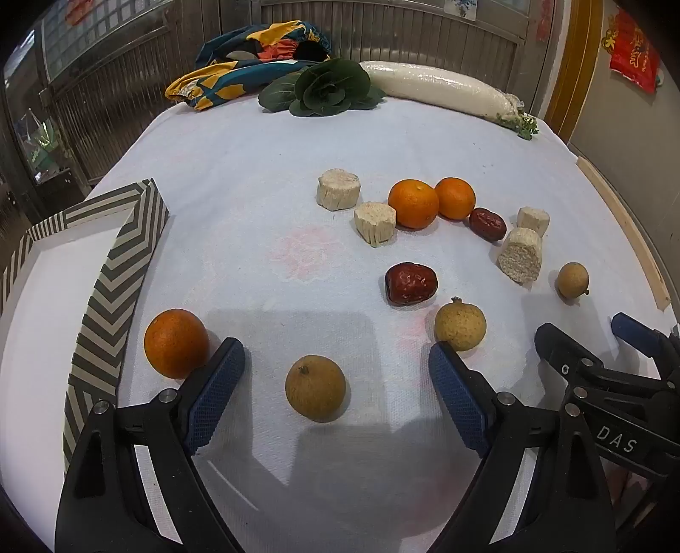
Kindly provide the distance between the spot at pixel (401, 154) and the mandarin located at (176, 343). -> ~23.6 centimeters
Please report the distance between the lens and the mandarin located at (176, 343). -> ~9.1 centimeters
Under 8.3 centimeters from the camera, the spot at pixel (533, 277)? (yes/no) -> no
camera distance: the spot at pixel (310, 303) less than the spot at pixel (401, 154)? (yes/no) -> yes
